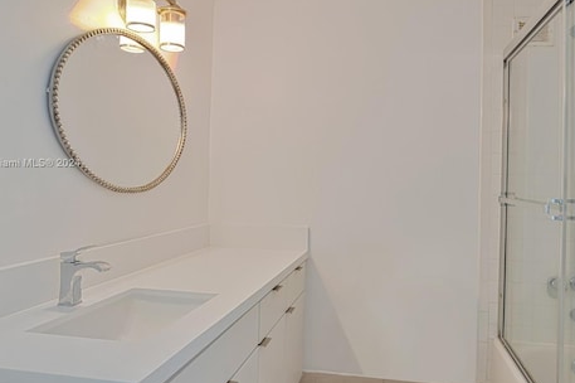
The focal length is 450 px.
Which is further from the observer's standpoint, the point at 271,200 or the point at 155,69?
the point at 271,200

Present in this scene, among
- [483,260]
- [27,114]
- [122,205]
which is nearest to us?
[27,114]

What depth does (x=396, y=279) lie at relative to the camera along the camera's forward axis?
250cm

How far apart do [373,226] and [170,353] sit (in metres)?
1.61

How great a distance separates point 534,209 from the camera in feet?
6.53

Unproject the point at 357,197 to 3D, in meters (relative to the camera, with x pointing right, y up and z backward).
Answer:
(0.40, -0.03, -2.53)

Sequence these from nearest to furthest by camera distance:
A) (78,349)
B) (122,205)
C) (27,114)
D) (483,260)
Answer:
1. (78,349)
2. (27,114)
3. (122,205)
4. (483,260)

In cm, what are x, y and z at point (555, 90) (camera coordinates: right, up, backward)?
(112, 42, -179)

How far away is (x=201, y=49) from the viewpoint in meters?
2.57

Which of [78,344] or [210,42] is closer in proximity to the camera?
[78,344]

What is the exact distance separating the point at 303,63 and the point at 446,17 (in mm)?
835

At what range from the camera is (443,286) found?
2454 millimetres

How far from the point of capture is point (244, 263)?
2.19 metres

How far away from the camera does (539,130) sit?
1974mm

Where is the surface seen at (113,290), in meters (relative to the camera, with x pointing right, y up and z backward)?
(-0.61, -0.35, -1.69)

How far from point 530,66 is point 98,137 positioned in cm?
191

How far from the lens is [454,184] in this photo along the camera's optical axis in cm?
241

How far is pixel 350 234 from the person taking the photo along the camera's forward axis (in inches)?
100

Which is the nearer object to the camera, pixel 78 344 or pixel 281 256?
pixel 78 344

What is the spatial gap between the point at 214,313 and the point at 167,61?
1302mm

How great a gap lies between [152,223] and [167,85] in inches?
25.7

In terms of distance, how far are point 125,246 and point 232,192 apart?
2.90 feet

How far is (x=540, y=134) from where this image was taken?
1.96m
